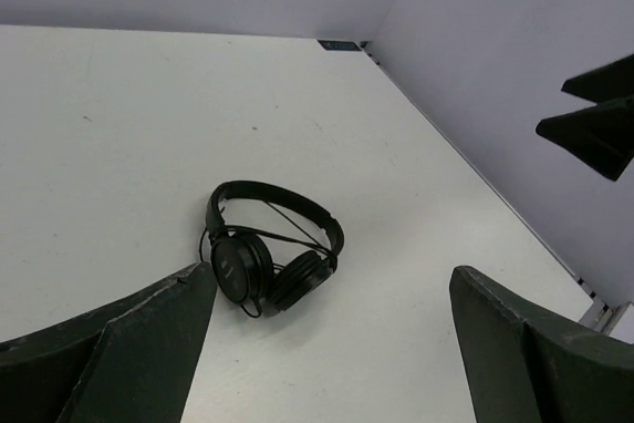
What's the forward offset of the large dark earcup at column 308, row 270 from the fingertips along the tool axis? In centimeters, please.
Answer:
15.2 cm.
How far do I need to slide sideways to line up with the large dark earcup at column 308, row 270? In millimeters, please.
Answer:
Left 32 mm.
